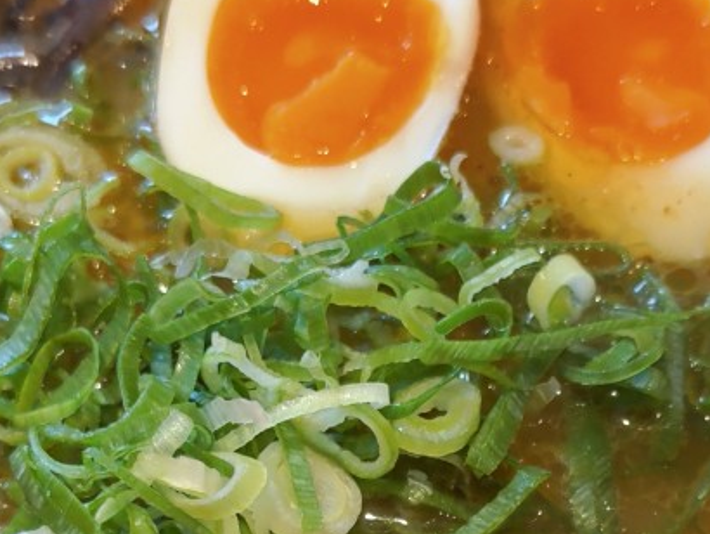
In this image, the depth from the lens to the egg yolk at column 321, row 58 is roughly 0.24 m.
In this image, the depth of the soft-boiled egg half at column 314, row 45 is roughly 0.24 m.
